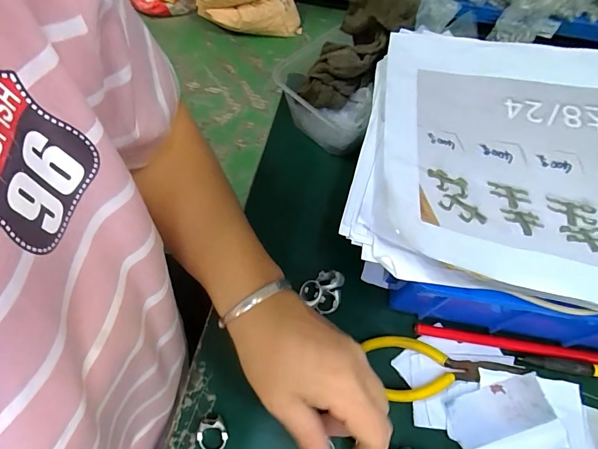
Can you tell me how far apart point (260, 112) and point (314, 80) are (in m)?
1.138

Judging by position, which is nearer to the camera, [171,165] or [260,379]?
[260,379]

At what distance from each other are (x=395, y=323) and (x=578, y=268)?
133mm

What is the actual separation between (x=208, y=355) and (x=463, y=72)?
0.295 m

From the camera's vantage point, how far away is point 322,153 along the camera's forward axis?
0.403 metres

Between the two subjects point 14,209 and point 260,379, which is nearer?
point 14,209

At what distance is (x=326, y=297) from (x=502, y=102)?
194 mm

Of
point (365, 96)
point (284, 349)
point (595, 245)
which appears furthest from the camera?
point (365, 96)

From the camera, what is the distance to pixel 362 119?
373mm

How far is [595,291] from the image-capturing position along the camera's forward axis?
0.229m

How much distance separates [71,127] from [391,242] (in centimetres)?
18.4

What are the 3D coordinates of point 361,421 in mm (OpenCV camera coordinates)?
(35, 114, 221)

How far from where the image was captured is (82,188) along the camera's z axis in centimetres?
16.8

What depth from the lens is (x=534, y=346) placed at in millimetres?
313

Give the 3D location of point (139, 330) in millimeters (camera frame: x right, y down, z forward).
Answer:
(-95, 63, 214)

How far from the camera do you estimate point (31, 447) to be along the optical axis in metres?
0.154

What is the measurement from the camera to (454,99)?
29.9 centimetres

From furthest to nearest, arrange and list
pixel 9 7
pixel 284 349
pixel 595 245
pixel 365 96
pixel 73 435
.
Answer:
pixel 365 96, pixel 595 245, pixel 284 349, pixel 73 435, pixel 9 7

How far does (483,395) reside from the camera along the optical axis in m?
0.292

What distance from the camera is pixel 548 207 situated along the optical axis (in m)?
0.261

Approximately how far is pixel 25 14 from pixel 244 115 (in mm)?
1350

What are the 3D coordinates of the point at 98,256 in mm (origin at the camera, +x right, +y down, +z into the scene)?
(-101, 16, 182)

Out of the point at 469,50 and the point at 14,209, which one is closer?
the point at 14,209
